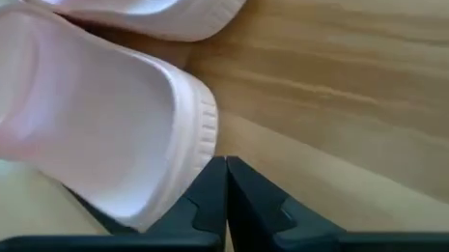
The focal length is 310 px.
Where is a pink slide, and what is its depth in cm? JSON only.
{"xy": [109, 120], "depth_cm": 17.2}
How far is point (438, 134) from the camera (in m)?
0.091
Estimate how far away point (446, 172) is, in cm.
8.9
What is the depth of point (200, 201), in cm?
7.2
